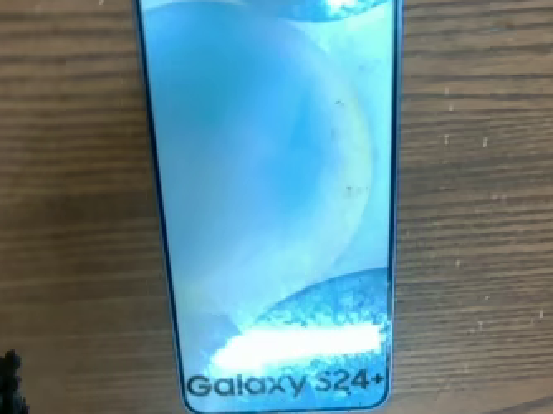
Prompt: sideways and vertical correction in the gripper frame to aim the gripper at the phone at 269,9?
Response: Left by 0.2 centimetres, then up by 5.3 centimetres.

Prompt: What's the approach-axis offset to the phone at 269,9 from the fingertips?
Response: Approximately 8.8 centimetres.

